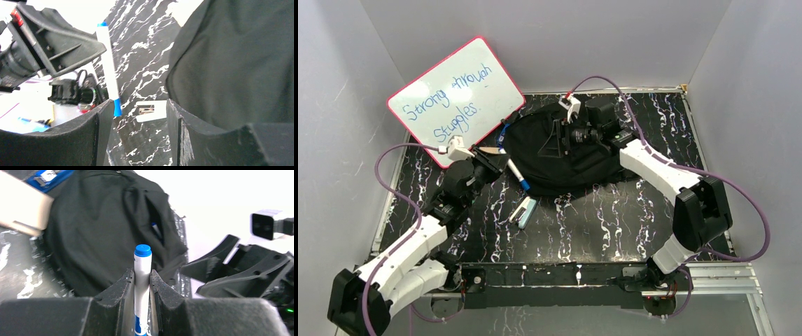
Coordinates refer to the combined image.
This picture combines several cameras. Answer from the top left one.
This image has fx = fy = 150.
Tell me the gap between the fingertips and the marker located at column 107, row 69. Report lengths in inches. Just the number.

3.6

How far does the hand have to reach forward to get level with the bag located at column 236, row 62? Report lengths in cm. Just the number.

10.2

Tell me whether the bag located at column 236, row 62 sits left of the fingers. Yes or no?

No.

